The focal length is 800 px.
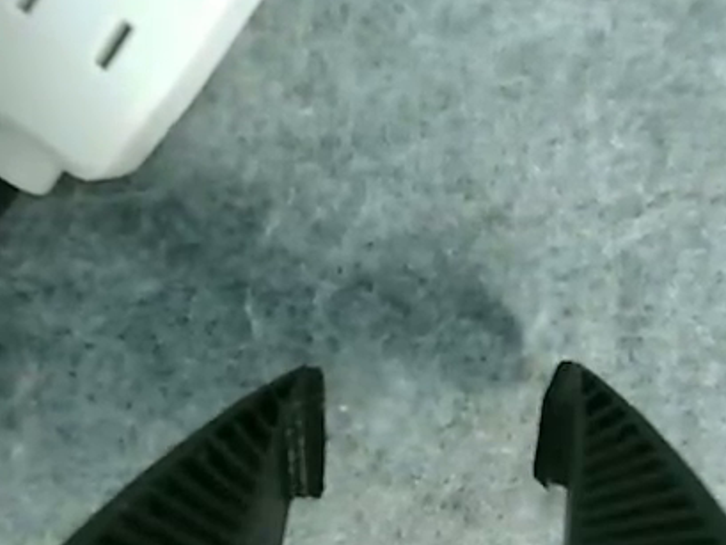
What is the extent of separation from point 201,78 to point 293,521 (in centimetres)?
7.6

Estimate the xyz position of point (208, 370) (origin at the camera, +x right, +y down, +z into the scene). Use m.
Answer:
(-0.026, 0.016, 0.137)

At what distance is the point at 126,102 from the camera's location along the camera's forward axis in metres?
0.11

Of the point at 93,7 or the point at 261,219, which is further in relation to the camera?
the point at 261,219

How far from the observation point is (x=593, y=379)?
120mm

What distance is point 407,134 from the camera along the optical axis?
130mm

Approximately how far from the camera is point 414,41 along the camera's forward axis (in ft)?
0.42

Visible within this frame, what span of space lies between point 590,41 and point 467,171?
1.13 inches

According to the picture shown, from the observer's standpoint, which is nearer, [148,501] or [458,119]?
[148,501]

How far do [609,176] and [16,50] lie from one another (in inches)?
3.59

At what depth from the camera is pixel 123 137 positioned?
0.370 feet

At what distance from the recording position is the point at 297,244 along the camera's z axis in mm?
134

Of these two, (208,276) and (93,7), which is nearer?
(93,7)

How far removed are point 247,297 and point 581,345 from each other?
0.06 meters

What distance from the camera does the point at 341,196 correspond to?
132mm

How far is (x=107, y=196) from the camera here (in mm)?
133

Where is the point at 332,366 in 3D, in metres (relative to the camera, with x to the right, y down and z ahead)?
(-0.005, 0.016, 0.137)

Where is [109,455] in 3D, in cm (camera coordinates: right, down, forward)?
(-4.3, 3.1, 14.0)

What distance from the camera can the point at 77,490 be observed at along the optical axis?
141 mm

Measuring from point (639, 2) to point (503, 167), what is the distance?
3.4 centimetres

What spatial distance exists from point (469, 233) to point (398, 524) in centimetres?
5.2
